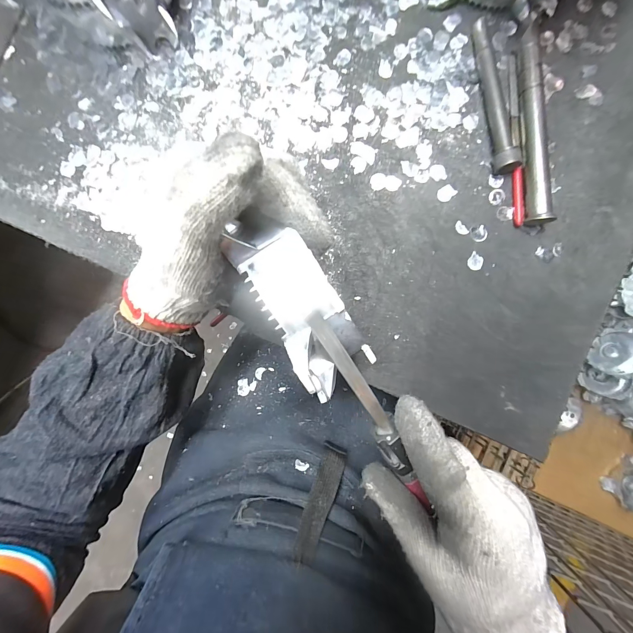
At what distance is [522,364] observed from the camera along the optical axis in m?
0.306

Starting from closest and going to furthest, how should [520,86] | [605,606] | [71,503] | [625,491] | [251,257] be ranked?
[251,257] → [71,503] → [520,86] → [605,606] → [625,491]

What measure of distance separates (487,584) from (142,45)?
1.708 ft

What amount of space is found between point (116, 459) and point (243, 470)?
135mm

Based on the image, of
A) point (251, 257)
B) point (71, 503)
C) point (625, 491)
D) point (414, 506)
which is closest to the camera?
point (251, 257)

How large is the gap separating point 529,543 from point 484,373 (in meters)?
0.148

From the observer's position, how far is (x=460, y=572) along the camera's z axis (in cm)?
18.4

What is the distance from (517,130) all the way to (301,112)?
218mm

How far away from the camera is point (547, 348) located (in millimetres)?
306

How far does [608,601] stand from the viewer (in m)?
0.468

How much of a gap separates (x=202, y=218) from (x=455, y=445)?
0.228 meters

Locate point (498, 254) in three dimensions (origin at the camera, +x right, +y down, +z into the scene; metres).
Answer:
(0.183, -0.063, 0.308)

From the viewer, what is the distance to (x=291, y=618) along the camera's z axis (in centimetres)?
20.3

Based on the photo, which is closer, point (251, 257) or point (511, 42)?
point (251, 257)

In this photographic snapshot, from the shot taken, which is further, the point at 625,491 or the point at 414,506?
the point at 625,491

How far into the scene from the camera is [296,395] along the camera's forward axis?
0.375 m

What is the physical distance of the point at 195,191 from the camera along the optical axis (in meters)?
0.129

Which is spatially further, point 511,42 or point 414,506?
point 511,42

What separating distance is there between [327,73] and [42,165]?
0.990 ft

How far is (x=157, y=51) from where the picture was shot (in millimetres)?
310

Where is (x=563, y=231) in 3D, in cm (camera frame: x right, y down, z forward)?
(24.8, -8.6, 30.7)

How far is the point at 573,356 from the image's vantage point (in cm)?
30.3

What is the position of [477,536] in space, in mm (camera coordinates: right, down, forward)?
(93, 127, 177)
